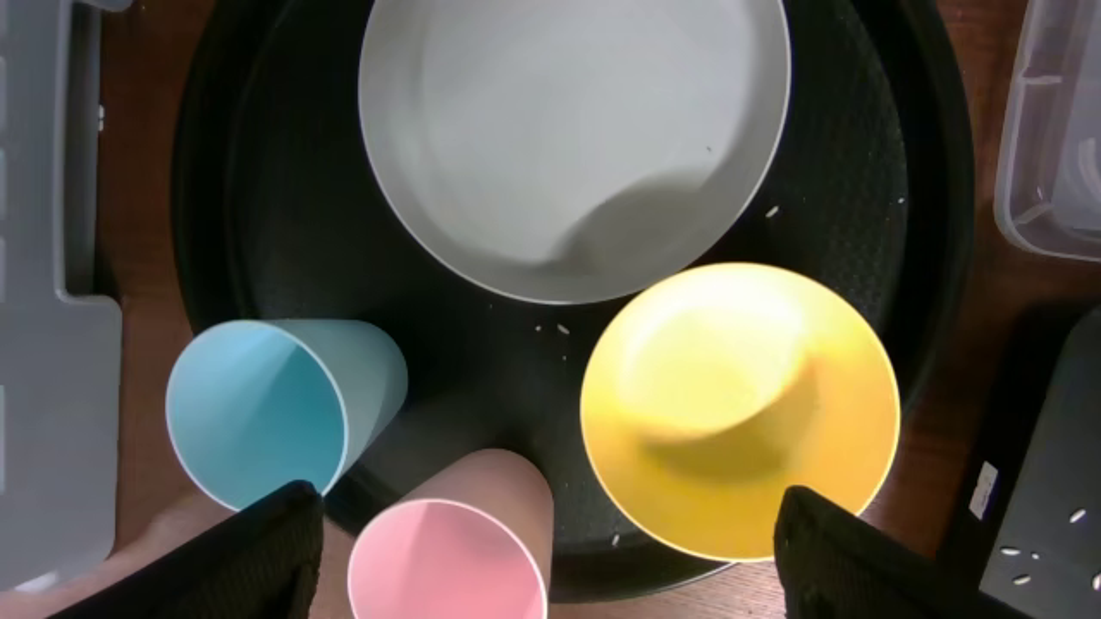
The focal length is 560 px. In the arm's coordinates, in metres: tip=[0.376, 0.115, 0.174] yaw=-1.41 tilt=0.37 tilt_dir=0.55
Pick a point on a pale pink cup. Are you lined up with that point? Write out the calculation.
Pale pink cup: pixel (453, 551)
Where the gripper would land: (595, 368)
Gap right in the picture ≈ -0.068 m
Gap up in the picture ≈ -0.094 m
Picture right, in the arm's axes = (cos(yaw), sin(yaw)) = (cos(-1.41), sin(-1.41)) = (0.160, -0.987)
Picture up, in the arm's axes = (-sin(yaw), cos(yaw)) = (0.987, 0.160)
Move = gap right × picture right + gap up × picture up = -0.068 × (0.160, -0.987) + (-0.094) × (0.987, 0.160) = (-0.104, 0.052) m
Target = tip + move = (0.376, 0.115) + (-0.104, 0.052) = (0.272, 0.167) m
Length of the move = √((-0.104)² + 0.052²) = 0.116 m
Lined up (within 0.02 m)? 0.116 ≥ 0.02, so no
